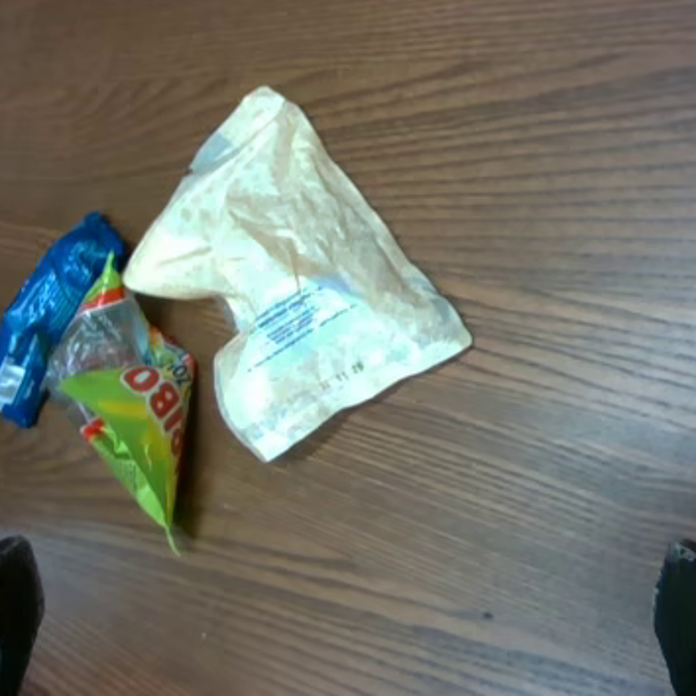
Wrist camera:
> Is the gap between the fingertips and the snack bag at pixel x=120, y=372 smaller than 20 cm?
nope
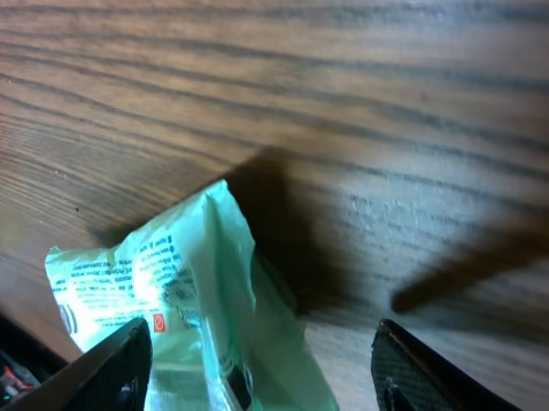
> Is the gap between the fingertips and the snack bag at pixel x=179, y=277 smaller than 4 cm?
yep
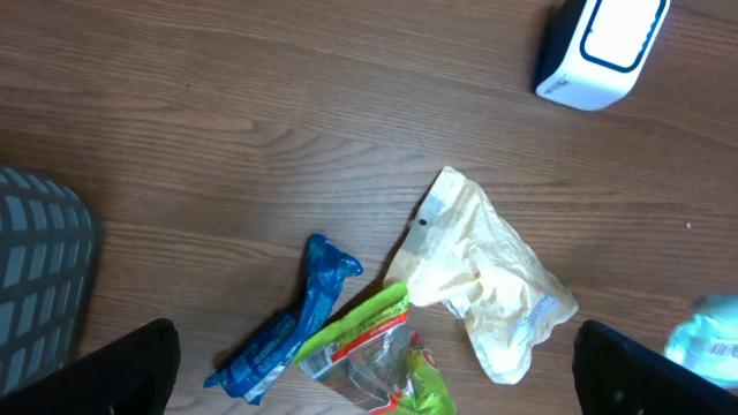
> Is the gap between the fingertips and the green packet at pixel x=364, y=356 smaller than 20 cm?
nope
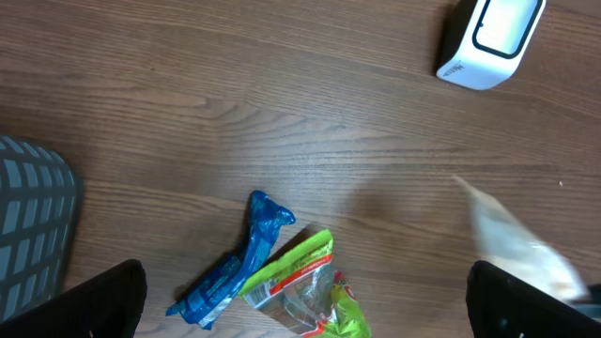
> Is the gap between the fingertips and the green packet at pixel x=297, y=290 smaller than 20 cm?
nope
